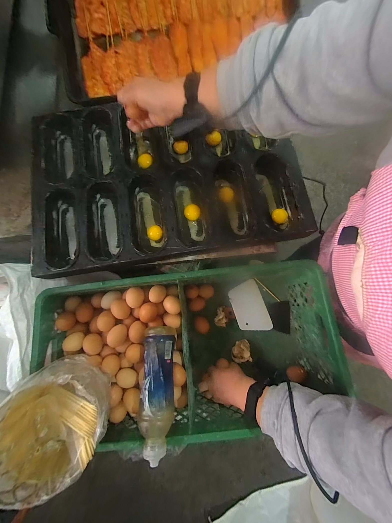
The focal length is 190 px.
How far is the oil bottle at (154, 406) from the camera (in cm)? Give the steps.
Endpoints: (164, 326), (151, 467)
Physical size ≈ 28.9 cm
Apparent size = sqrt((164 - 151)^2 + (467 - 326)^2) = 142 px
Distance = focal length * physical size / apparent size = 190 * 28.9 / 142 = 38.7 cm
